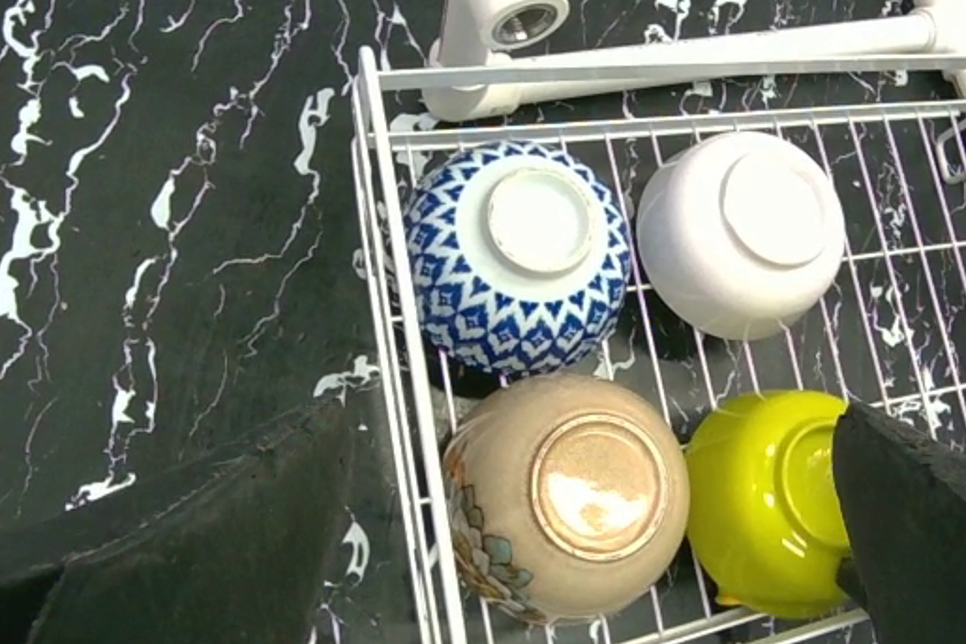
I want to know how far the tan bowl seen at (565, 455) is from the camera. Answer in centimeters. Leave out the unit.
32.2
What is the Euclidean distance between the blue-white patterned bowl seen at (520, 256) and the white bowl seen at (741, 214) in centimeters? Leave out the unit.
11.1
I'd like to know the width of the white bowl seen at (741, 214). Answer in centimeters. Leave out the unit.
10.4
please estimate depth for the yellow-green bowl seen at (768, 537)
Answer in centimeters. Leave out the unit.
35.2
